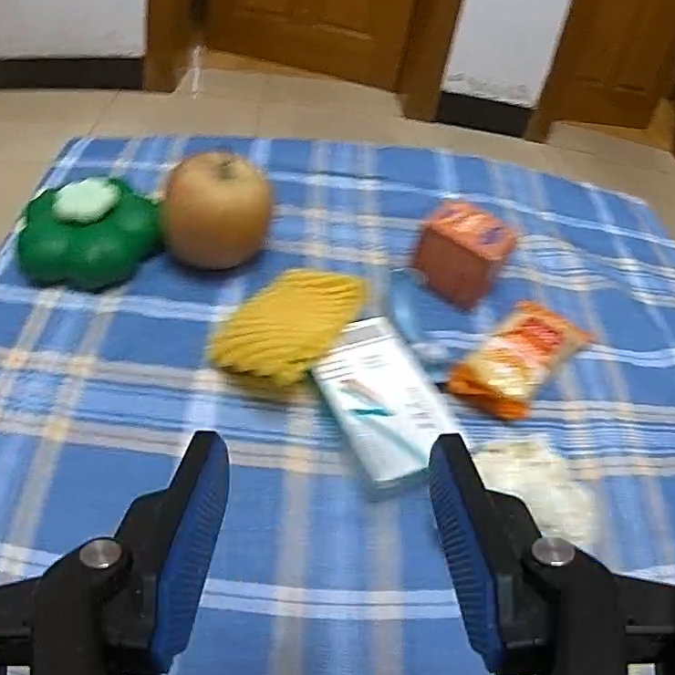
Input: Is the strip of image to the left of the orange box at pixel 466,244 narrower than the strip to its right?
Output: no
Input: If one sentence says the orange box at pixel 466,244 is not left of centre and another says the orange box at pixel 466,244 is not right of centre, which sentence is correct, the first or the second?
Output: the first
